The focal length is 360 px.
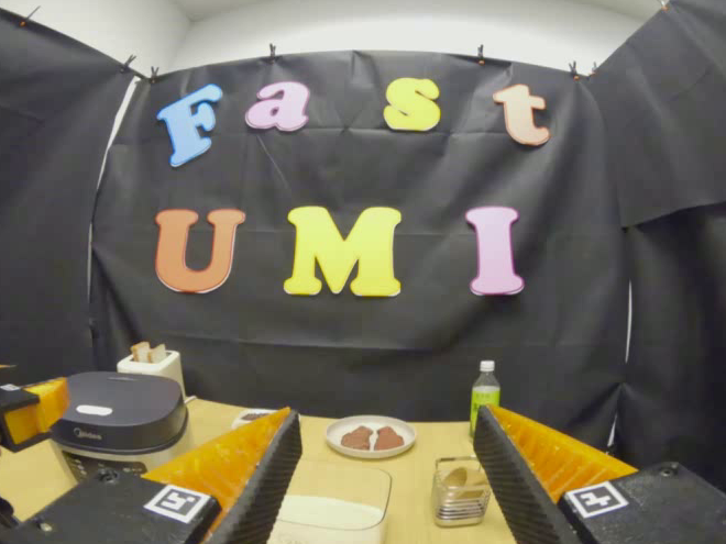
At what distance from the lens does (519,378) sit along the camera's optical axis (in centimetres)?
94.2

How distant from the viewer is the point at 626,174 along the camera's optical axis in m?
0.87

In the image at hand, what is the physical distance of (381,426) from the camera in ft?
2.48

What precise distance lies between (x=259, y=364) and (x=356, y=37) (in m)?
1.43

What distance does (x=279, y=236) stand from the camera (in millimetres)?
1060

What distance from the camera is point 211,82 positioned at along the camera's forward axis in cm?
105.9

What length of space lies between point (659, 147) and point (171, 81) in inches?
68.37

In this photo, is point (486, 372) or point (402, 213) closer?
point (486, 372)

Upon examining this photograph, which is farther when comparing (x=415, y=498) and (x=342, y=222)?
(x=342, y=222)

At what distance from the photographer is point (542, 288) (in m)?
0.97

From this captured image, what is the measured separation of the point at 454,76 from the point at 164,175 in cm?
111.8

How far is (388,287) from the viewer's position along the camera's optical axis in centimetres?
103.6

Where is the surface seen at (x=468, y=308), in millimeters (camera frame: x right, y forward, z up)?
(307, 994, -121)

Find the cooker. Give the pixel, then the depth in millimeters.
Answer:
(116, 422), 299 millimeters

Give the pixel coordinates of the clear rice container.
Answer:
(333, 521)

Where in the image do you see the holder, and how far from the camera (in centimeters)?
(461, 490), 36.8 centimeters

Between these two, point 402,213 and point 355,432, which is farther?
point 402,213

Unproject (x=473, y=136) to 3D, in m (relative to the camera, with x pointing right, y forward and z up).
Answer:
(0.361, 1.049, 0.511)

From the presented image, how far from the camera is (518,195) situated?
1000mm

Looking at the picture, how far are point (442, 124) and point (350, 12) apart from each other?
118.4 centimetres
